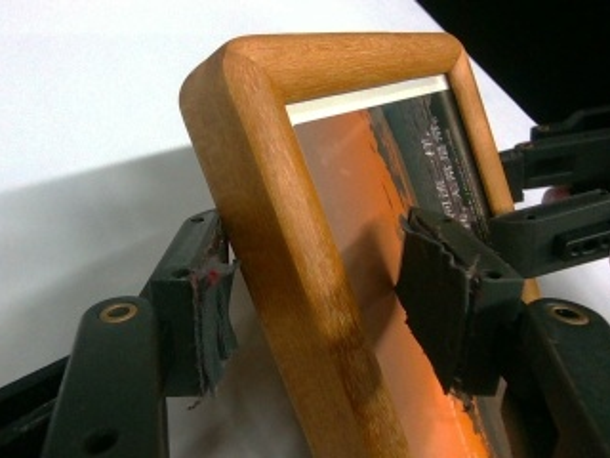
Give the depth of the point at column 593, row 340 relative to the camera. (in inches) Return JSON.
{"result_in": 2.5}
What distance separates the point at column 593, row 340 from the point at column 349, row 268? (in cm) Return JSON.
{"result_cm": 4.8}
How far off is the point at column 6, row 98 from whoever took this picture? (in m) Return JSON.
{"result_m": 0.145}
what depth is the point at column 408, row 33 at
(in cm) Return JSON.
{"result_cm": 13.0}
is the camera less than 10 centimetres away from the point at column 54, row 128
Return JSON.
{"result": false}
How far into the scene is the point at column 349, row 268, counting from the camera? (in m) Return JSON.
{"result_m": 0.099}
